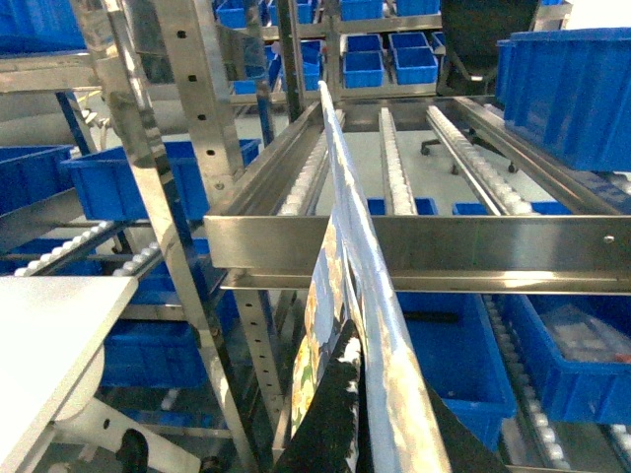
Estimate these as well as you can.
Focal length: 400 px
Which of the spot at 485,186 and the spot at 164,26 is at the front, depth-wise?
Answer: the spot at 164,26
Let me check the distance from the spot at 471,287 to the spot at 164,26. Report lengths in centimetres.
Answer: 46.8 cm
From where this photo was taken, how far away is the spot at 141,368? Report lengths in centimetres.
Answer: 105.1 cm
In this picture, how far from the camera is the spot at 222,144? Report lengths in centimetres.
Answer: 52.1 cm
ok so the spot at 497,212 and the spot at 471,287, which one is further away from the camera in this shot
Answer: the spot at 497,212
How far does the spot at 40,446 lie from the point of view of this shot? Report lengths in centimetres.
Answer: 45.3 cm
